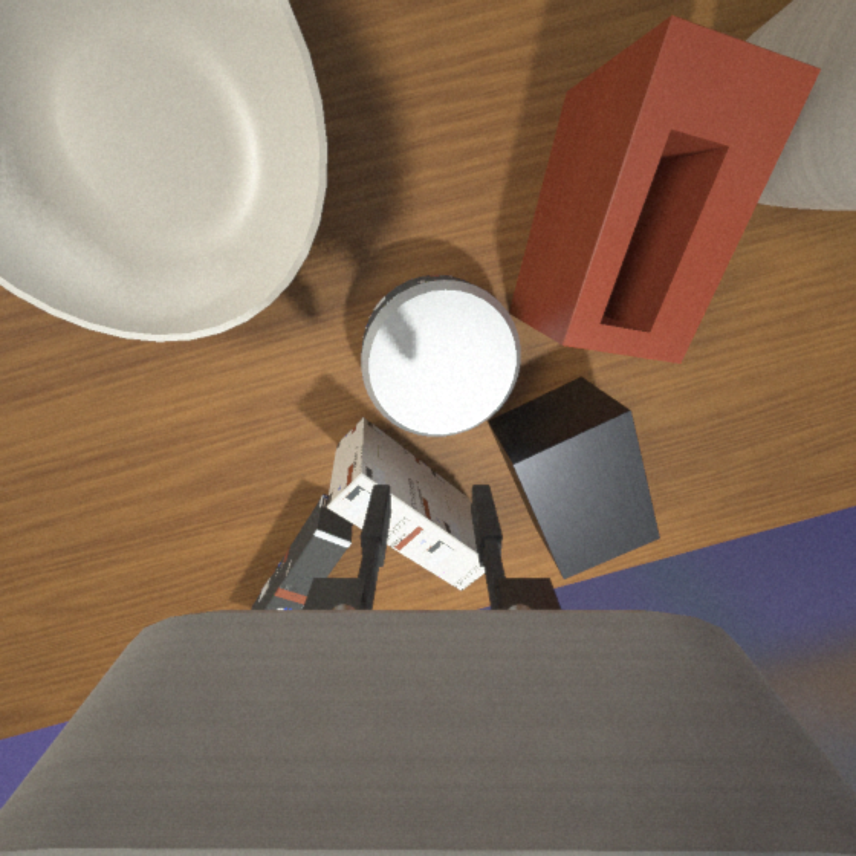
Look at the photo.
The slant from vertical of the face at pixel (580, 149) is 0°.
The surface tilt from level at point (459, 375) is 0°.
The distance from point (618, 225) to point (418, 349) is 0.10 m.
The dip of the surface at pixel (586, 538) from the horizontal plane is 0°.
